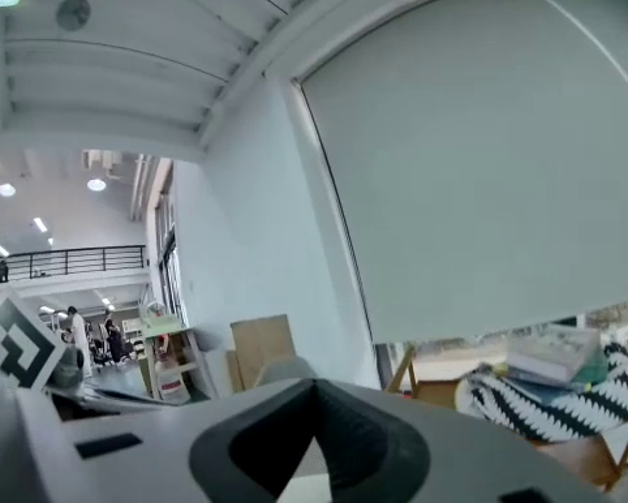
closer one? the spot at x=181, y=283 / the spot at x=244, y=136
Comparing how far the spot at x=181, y=283 and the spot at x=244, y=136 are from the camera, the nearer is the spot at x=244, y=136.
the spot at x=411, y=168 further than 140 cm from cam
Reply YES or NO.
NO
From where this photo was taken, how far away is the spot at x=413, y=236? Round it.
The spot at x=413, y=236 appears at a camera distance of 83 cm.
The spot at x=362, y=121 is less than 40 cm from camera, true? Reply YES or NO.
NO
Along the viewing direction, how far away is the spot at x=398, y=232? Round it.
The spot at x=398, y=232 is at a depth of 88 cm.
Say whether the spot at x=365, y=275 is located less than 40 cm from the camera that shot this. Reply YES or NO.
NO
